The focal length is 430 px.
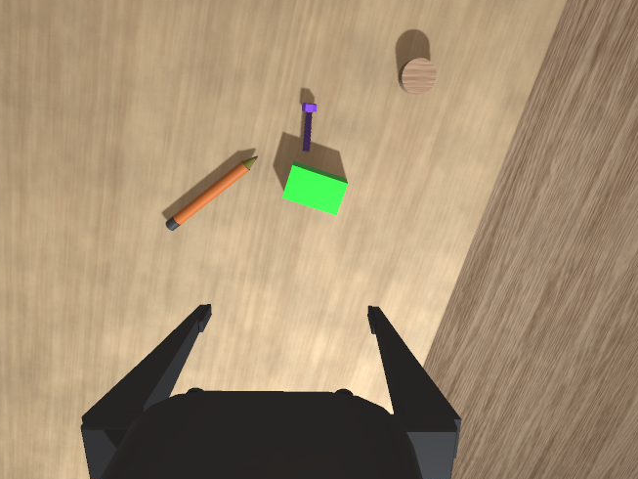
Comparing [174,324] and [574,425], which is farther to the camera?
[574,425]

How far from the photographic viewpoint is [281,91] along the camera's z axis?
0.42 metres

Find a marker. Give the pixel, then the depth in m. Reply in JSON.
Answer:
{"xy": [210, 194], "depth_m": 0.447}

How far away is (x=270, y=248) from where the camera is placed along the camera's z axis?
48.0 centimetres

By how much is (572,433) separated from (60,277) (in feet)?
6.22

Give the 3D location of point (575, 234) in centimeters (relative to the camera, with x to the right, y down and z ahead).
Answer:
(84.0, -1.8, 141.1)

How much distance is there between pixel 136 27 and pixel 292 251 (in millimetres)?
265

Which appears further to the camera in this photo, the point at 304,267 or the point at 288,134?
the point at 304,267

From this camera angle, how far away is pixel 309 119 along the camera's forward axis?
42.6 cm

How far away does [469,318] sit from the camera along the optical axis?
4.963 ft

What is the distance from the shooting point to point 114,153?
1.459ft

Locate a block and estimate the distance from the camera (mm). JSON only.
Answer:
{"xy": [315, 188], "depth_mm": 431}

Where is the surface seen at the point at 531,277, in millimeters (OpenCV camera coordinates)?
(721, 127, 1462)

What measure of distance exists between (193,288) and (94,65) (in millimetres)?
248

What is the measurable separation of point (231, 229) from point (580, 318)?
1.48 metres

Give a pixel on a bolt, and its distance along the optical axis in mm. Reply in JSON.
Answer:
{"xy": [308, 124], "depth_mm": 427}

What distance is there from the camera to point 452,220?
0.47 m

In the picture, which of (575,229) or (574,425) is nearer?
(575,229)

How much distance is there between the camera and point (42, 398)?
0.55 metres

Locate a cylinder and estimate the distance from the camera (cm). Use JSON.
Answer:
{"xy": [417, 76], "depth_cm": 40.2}

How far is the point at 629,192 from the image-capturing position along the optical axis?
1.36 meters
